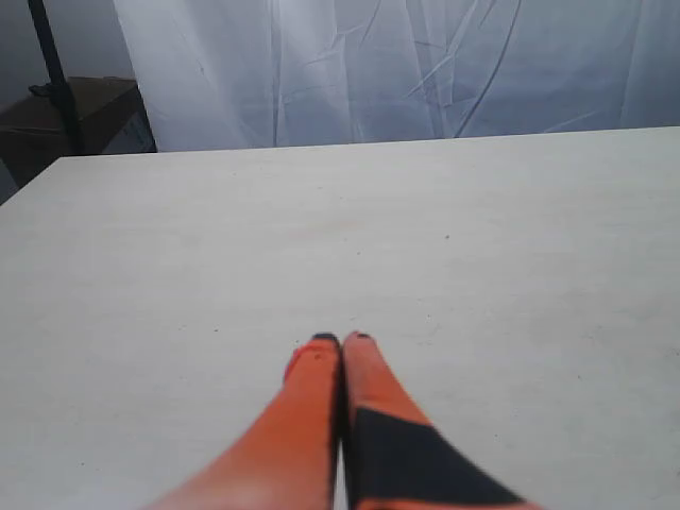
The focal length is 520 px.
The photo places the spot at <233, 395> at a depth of 13.6 inches.
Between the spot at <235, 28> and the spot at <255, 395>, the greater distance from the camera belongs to the spot at <235, 28>.
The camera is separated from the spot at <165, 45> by 29.4 inches.
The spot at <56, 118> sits 33.0 inches from the camera.
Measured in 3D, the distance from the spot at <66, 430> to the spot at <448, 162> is 18.5 inches.
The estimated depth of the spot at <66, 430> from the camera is 13.0 inches.
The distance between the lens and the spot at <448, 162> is 24.6 inches.
